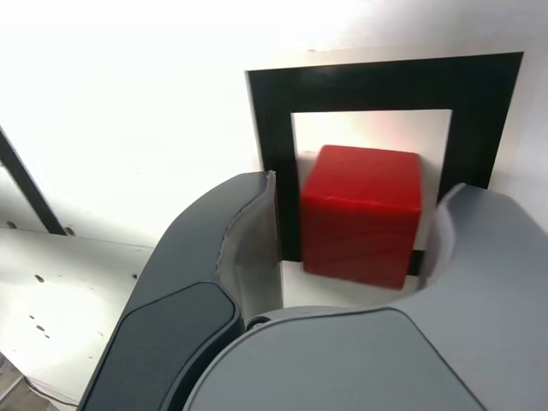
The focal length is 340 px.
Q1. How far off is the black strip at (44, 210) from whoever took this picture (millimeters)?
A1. about 244 mm

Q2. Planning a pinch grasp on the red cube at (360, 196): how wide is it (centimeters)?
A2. about 3.9 cm

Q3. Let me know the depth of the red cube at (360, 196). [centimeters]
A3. about 11.2 cm

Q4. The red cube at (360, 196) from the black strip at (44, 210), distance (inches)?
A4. about 9.3 in

